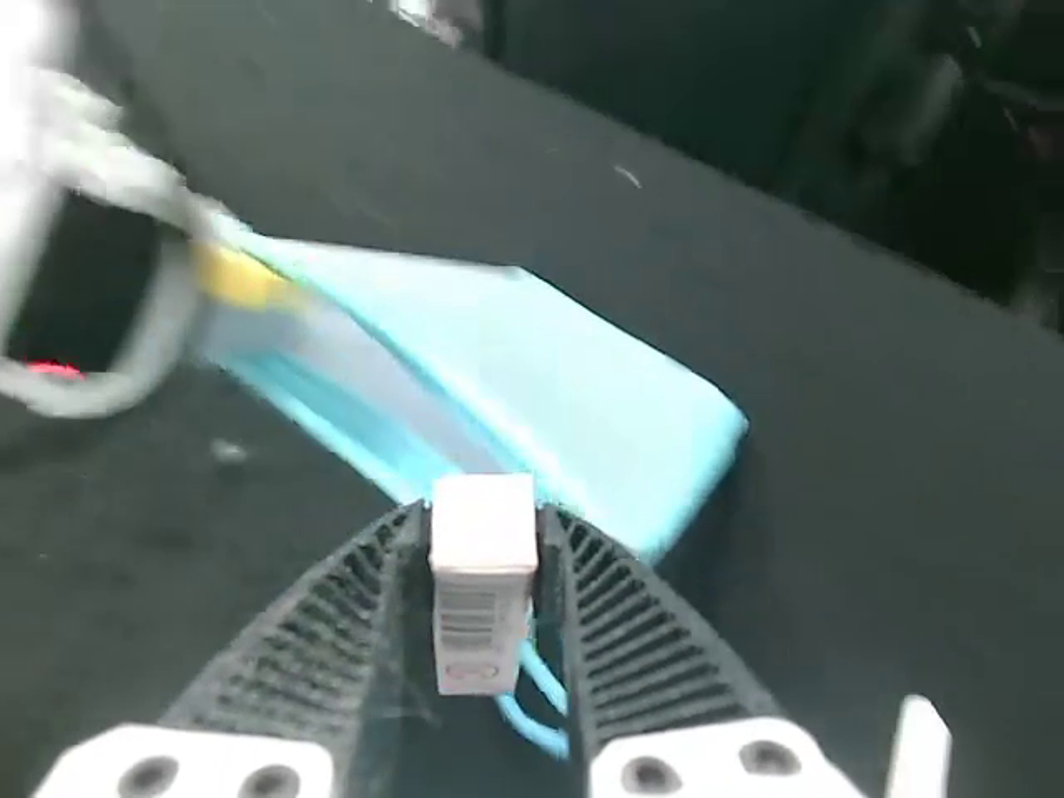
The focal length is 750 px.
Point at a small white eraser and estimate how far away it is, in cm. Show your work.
Position in the image: (479, 604)
Edge pixels: (434, 585), (532, 585)
Apparent size = 532 - 434 = 98 px
True size: about 1.6 cm
Distance = focal length * true size / apparent size = 750 * 1.6 / 98 = 12.2 cm
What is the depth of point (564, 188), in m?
0.417
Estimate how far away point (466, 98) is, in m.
0.463
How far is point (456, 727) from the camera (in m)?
0.242
